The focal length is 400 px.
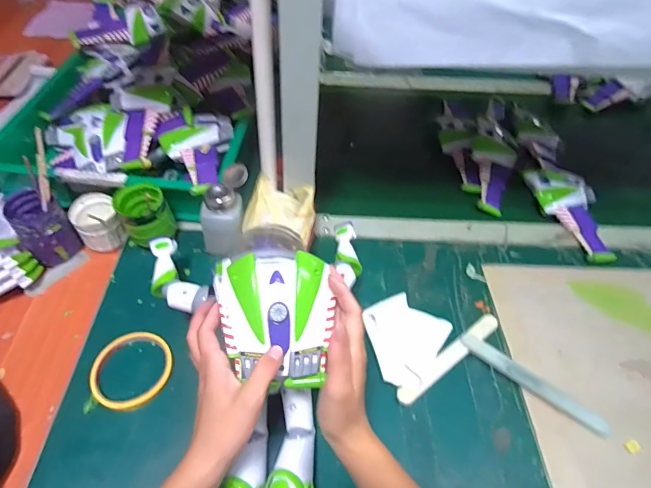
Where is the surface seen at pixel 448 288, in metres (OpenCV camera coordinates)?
(0.172, 0.063, 0.574)

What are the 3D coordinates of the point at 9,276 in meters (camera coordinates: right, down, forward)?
(-0.397, 0.041, 0.489)

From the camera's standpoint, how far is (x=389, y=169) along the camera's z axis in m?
0.976

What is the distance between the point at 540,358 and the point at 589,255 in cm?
20.9

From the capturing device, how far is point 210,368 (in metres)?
0.334

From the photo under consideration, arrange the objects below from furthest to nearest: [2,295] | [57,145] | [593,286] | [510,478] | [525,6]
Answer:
[57,145] > [593,286] > [2,295] > [510,478] > [525,6]

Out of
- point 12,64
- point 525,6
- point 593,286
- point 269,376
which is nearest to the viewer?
point 269,376

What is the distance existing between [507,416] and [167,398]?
0.384 metres

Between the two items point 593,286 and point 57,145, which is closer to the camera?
point 593,286

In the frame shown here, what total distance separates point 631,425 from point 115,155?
733mm

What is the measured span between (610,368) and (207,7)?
0.897 m

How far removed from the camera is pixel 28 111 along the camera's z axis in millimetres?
632

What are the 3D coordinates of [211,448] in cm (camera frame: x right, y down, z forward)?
(-8.8, 15.7, 30.6)

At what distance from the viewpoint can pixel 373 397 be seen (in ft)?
1.527

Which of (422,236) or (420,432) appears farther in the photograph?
(422,236)

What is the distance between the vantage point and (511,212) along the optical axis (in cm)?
68.4

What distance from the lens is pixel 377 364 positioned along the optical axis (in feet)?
1.597

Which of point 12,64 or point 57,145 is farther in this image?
point 12,64

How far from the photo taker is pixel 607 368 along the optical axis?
0.504 meters

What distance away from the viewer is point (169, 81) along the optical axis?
2.058 ft

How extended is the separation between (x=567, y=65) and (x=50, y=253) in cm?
65.5

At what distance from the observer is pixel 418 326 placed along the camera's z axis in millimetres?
525

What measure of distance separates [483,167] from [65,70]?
756mm
